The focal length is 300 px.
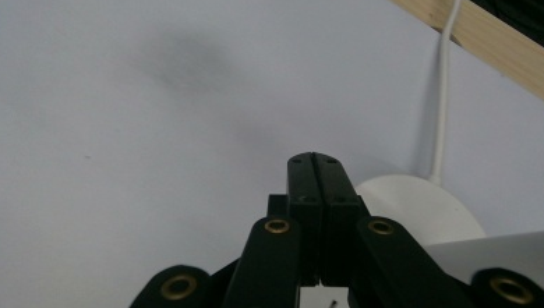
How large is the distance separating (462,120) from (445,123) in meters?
0.021

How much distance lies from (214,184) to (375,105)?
128 millimetres

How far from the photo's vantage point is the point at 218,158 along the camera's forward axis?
0.616 ft

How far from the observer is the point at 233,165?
0.187 m

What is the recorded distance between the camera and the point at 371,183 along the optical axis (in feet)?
0.552

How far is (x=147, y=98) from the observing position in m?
0.196

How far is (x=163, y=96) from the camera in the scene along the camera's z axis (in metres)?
0.198

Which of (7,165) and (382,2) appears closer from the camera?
(7,165)

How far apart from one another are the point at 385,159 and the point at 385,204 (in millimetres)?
48

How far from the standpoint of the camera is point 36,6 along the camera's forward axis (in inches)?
8.25

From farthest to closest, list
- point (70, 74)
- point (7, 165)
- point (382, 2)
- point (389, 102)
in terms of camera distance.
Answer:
1. point (382, 2)
2. point (389, 102)
3. point (70, 74)
4. point (7, 165)

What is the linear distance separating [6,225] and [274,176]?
14.4cm

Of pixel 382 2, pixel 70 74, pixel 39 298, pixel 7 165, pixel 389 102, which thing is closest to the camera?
pixel 39 298

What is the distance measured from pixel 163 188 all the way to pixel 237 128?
0.058 meters

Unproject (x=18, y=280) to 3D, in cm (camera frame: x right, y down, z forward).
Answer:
(-12.4, 6.2, 15.1)

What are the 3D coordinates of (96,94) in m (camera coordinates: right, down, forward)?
(-0.110, -0.038, 0.192)

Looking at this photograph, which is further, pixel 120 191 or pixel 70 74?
pixel 70 74

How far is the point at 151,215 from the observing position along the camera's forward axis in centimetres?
17.1

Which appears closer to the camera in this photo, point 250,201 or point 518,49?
point 250,201

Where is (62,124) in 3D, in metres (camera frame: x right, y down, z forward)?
(-0.125, -0.017, 0.182)

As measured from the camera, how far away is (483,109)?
229 millimetres

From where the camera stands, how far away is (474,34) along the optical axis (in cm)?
25.8

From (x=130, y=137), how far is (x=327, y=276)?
15.3cm
